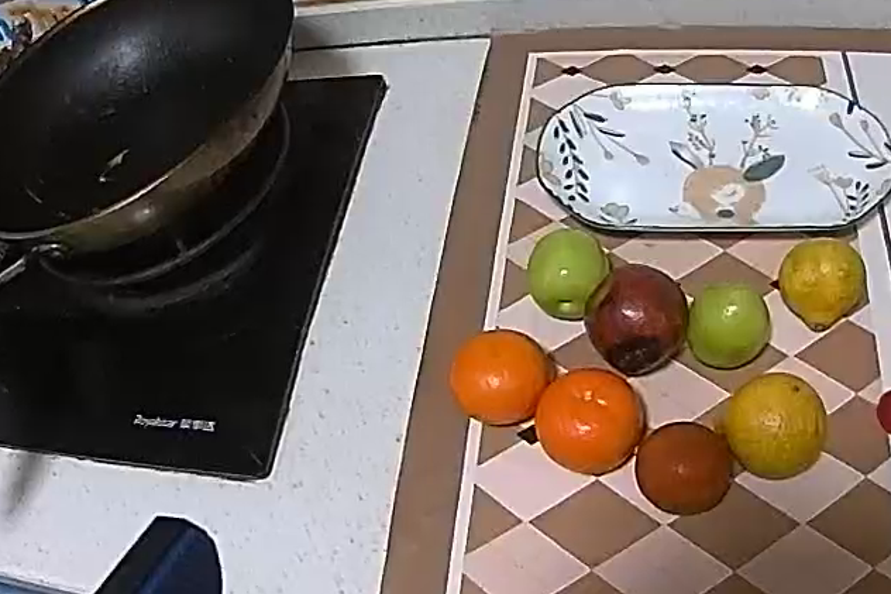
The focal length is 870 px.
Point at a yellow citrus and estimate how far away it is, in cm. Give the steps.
Location: (774, 425)
Edges: (731, 450), (821, 402)
Span in pixels = √((821 - 731)² + (450 - 402)²) = 102 px
Physical span ≈ 5.9 cm
Distance from the camera = focal length × physical span / span in pixels = 870 × 5.9 / 102 = 50.3 cm
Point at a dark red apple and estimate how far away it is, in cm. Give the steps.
Location: (635, 316)
Edges: (595, 296), (682, 345)
Span in pixels = √((682 - 595)² + (345 - 296)²) = 100 px
Physical span ≈ 6.3 cm
Distance from the camera = focal length × physical span / span in pixels = 870 × 6.3 / 100 = 54.8 cm
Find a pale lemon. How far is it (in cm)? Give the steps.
Location: (821, 282)
Edges: (785, 303), (862, 257)
Span in pixels = √((862 - 785)² + (303 - 257)²) = 90 px
Physical span ≈ 6.1 cm
Distance from the camera = focal length × physical span / span in pixels = 870 × 6.1 / 90 = 59.0 cm
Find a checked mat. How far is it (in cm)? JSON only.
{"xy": [683, 582], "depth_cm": 47.9}
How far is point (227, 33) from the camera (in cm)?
67.9
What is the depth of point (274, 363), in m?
0.593
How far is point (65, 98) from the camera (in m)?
0.675
